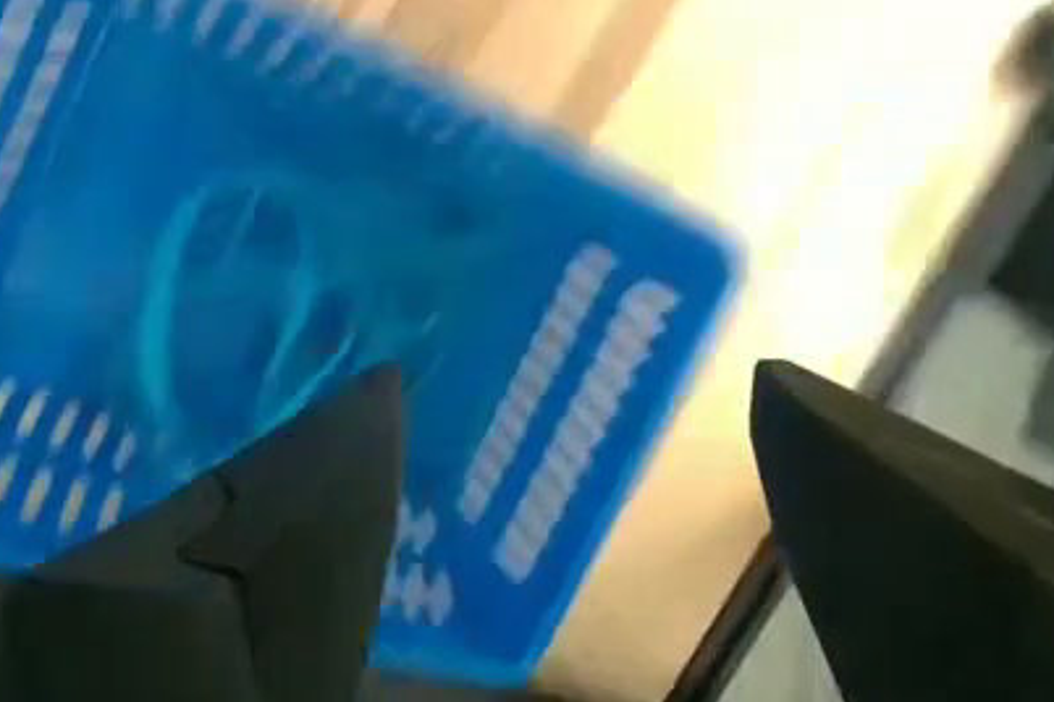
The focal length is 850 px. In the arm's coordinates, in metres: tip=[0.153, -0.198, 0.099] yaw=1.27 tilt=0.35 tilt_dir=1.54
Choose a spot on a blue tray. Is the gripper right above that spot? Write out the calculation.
Blue tray: at (195, 265)
Spot straight below the gripper: (405, 213)
Error right in the picture ≈ -0.051 m
Error up in the picture ≈ -0.008 m
Picture right, in the arm's axes = (cos(yaw), sin(yaw)) = (cos(1.27), sin(1.27)) = (0.296, 0.955)
Picture up, in the arm's axes = (-sin(yaw), cos(yaw)) = (-0.955, 0.296)
Move = error right × picture right + error up × picture up = -0.051 × (0.296, 0.955) + (-0.008) × (-0.955, 0.296) = (-0.007, -0.051) m
Goal = tip + move = (0.153, -0.198) + (-0.007, -0.051) = (0.146, -0.249) m
Length of the move = √((-0.007)² + (-0.051)²) = 0.051 m
Lined up (within 0.02 m)? 0.051 ≥ 0.02, so no
